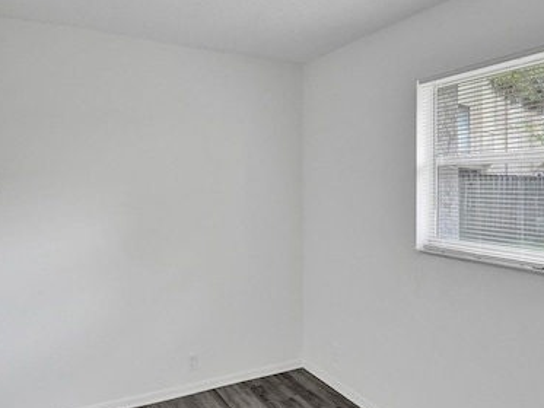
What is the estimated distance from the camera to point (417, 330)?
8.63ft

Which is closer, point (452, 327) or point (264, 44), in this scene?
point (452, 327)

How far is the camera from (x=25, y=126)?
2.72 meters

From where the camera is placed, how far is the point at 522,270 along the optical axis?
2030 mm

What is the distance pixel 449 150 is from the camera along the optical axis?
8.04 feet

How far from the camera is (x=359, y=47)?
3032mm

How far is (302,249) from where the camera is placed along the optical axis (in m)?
3.78

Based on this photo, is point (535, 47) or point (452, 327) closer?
point (535, 47)

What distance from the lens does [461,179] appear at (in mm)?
2406

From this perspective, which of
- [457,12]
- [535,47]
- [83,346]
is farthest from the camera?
[83,346]

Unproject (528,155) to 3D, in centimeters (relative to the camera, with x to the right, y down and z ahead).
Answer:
(120, -23, 202)

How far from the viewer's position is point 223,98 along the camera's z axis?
133 inches

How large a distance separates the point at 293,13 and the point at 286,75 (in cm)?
103

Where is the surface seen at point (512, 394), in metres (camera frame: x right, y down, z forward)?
(1.14, 0.89, 2.10)

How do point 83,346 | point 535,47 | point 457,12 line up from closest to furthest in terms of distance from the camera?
point 535,47 → point 457,12 → point 83,346

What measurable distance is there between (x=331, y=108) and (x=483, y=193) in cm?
142

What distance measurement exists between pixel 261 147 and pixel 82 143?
1363 mm

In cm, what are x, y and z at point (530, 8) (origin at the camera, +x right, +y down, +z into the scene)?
(120, -91, 197)

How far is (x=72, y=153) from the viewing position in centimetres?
285

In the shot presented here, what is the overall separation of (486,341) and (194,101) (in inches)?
96.3

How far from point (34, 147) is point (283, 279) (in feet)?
6.96

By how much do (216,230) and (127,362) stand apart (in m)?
1.10

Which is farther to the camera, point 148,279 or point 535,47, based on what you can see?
point 148,279
